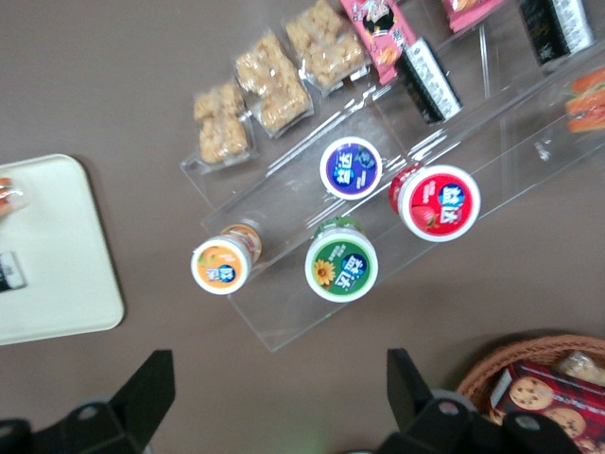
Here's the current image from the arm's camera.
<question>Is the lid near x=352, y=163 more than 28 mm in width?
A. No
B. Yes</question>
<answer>B</answer>
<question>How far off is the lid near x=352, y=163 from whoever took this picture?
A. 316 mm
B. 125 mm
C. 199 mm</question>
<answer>A</answer>
